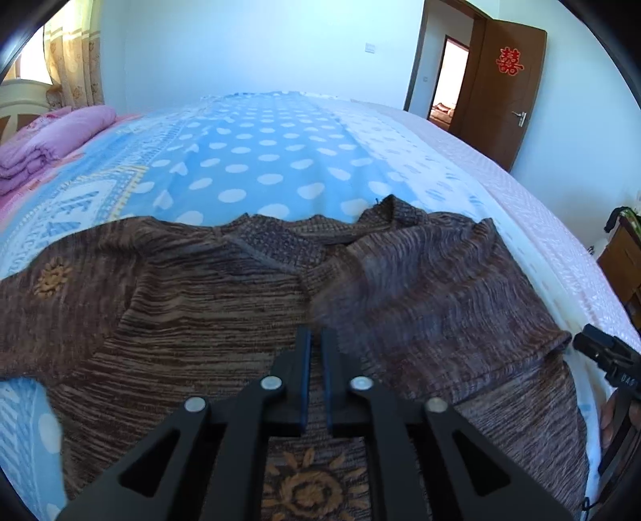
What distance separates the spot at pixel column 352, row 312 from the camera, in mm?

Maybe 150 millimetres.

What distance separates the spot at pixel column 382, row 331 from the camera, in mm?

Maybe 145 millimetres.

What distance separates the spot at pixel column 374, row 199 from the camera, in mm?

Maybe 259 millimetres.

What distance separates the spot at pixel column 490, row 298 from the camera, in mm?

Maybe 165 millimetres.

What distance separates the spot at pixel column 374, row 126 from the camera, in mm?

Maybe 534 millimetres.

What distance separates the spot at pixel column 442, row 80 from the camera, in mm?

Maybe 2806 millimetres.

